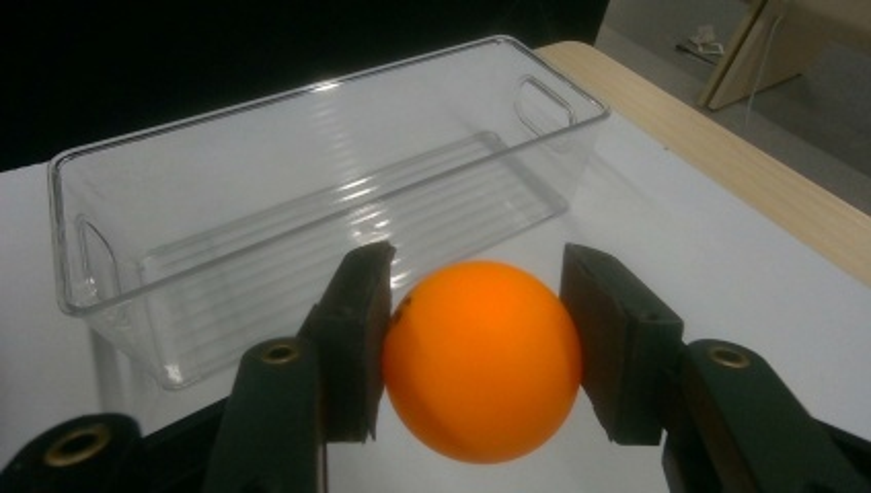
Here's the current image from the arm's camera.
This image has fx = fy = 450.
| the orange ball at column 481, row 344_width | 4 cm |
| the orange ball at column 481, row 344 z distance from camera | 8 cm |
